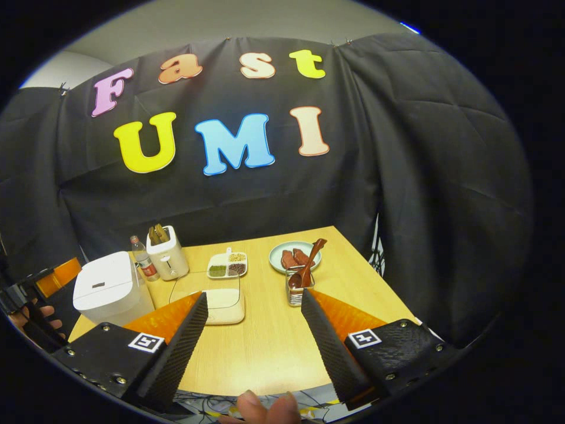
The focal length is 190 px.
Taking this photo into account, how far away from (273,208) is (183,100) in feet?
2.509

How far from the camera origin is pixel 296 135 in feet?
2.829

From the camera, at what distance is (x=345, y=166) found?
37.17 inches

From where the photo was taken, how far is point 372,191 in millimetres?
923

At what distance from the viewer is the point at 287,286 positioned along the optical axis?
0.508m

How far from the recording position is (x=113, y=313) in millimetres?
256

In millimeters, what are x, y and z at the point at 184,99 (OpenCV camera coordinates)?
(-428, -611, 649)

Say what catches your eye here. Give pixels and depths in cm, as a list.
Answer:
- chopstick holder [293, 293]: 47.9 cm
- rice container [112, 289]: 29.8 cm
- wooden spoon [309, 265]: 50.8 cm
- plate [277, 256]: 72.7 cm

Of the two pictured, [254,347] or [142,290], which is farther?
[142,290]

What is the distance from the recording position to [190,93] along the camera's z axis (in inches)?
25.52

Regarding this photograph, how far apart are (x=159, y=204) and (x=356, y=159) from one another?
1.054m

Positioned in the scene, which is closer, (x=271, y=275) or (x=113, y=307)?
(x=113, y=307)

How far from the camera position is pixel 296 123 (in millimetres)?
845

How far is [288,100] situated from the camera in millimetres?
796

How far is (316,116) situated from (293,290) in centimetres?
88.9

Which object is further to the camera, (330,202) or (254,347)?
(330,202)

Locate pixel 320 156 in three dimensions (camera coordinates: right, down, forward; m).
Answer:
(0.202, -0.318, 0.927)

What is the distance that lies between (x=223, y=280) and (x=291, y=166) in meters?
0.653
